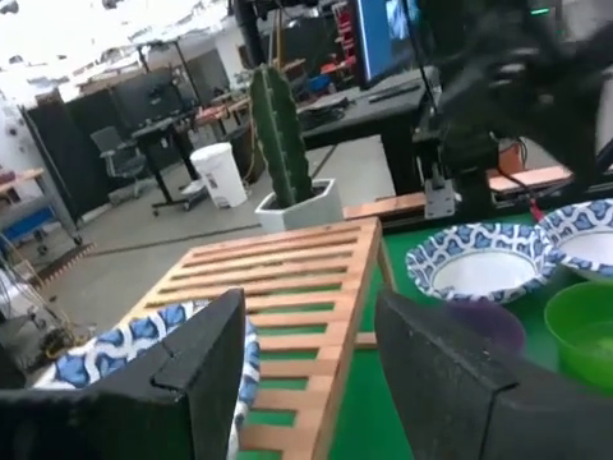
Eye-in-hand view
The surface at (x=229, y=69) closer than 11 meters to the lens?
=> Yes.
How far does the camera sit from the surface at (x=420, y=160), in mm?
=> Approx. 1100 millimeters.
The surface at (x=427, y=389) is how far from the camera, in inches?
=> Approx. 3.1 inches.
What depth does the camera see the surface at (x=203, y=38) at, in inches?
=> Approx. 202.9 inches.
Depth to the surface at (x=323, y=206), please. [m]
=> Approx. 0.674 meters.
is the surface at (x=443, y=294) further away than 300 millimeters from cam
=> Yes.
